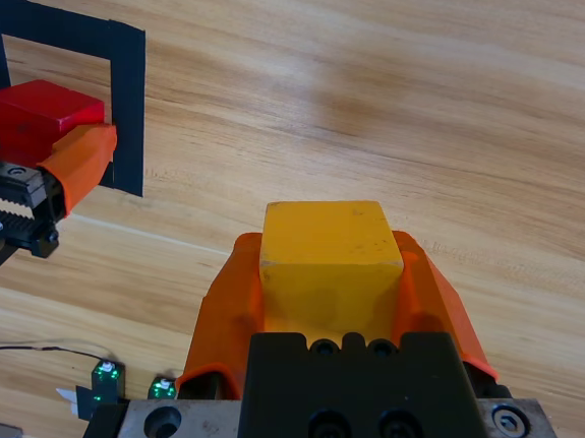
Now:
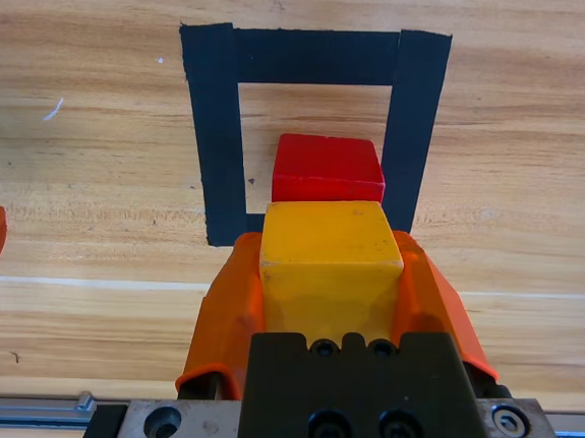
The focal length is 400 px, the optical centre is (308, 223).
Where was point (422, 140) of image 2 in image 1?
[138, 107]
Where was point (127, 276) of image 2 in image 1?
out of view
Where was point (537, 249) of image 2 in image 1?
[243, 218]
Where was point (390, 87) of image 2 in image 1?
[108, 61]
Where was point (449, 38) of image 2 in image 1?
[143, 32]
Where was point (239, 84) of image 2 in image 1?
[2, 35]
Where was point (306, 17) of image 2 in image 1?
out of view
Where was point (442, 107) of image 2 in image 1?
[147, 83]
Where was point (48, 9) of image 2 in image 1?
out of view
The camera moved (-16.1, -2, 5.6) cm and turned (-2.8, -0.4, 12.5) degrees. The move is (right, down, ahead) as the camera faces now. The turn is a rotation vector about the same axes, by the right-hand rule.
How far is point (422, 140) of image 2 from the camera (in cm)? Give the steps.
Same point in image 1: (138, 107)
Lens distortion: small
Without the rotation = (138, 107) rotated by (2.8, 0.4, -12.5) degrees = (116, 126)
Shift in x = 116 - 422 = -306 px
Pixels from centre = 116 - 308 = -192 px
Depth = (focal length · move right - pixels from centre · move ahead) / shift = (400 · (-16.1) - (-192) · 5.6) / (-306) = (-6440 - (-1075.2)) / (-306) = -5364.8 / (-306) = 17.5 cm
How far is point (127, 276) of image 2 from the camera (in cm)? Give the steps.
Same point in image 1: out of view, so can't triangulate
Depth by eye ≈ 21.9 cm
